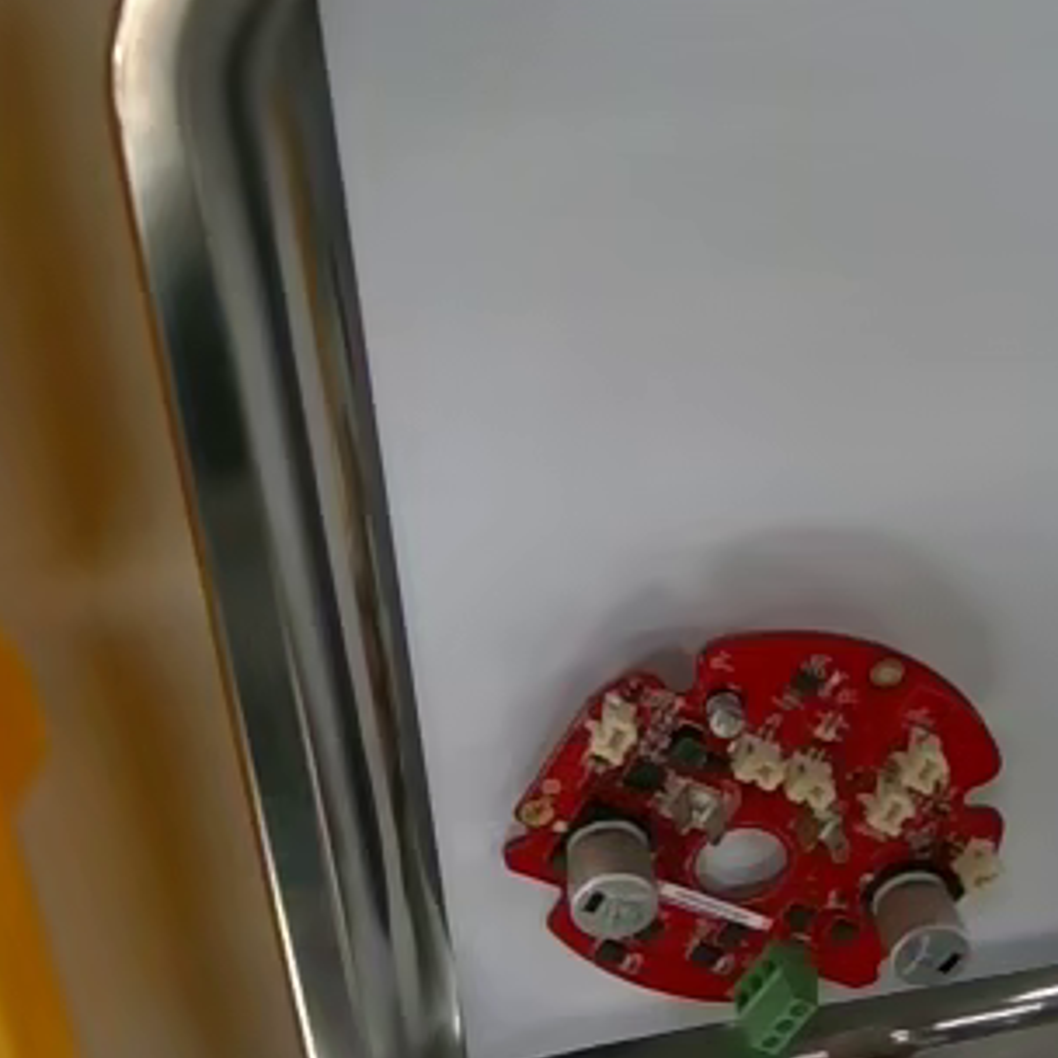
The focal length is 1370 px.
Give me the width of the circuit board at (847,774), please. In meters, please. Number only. 0.093
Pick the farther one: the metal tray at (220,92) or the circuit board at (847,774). circuit board
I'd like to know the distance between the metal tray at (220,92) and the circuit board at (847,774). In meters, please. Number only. 0.162
